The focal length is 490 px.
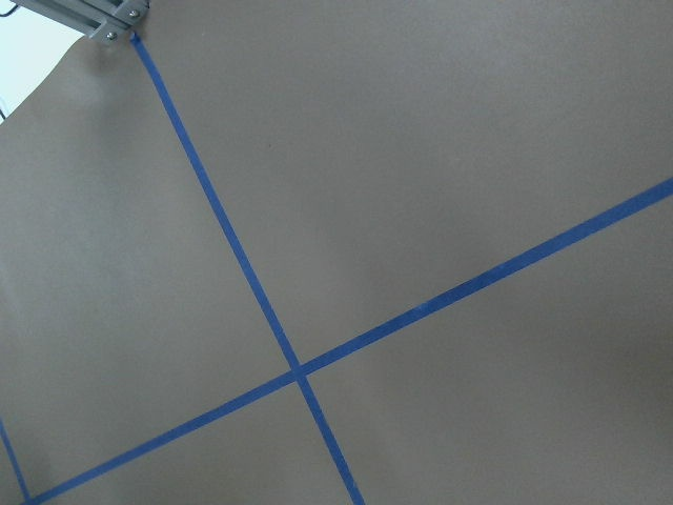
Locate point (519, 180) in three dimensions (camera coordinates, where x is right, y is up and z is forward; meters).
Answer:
(0.133, 0.051, 0.352)

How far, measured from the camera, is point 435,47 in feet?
1.216

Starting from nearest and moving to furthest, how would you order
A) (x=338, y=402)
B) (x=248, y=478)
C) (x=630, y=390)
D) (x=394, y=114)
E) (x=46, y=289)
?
1. (x=630, y=390)
2. (x=394, y=114)
3. (x=338, y=402)
4. (x=248, y=478)
5. (x=46, y=289)

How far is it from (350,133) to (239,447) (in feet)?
0.991

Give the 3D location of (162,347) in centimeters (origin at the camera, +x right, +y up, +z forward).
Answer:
(-17.3, -9.6, 48.1)

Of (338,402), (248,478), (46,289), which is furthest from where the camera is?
(46,289)

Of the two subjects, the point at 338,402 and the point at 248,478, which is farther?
the point at 248,478

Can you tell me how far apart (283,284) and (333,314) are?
53 mm

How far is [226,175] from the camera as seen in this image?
44.5cm

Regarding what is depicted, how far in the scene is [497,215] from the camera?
1.175ft

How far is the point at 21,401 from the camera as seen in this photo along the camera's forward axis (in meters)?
0.562

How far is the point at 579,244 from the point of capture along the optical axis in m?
0.339

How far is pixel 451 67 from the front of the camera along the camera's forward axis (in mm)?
367

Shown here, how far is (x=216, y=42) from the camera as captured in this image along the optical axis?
44.4 cm

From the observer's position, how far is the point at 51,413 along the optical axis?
544 millimetres

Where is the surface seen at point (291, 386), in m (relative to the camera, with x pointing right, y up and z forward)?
(-0.040, -0.120, 0.428)

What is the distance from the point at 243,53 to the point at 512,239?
0.282 metres

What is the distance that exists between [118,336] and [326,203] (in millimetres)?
269

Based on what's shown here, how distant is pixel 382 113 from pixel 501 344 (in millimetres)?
201

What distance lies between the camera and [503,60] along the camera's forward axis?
353 mm

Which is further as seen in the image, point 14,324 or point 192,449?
point 14,324

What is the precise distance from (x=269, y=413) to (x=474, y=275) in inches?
8.69

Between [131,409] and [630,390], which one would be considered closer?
[630,390]
